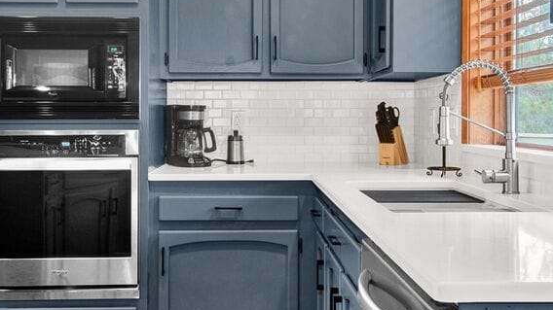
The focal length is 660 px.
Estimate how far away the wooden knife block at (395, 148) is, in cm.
342.8
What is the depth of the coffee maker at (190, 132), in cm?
327.5
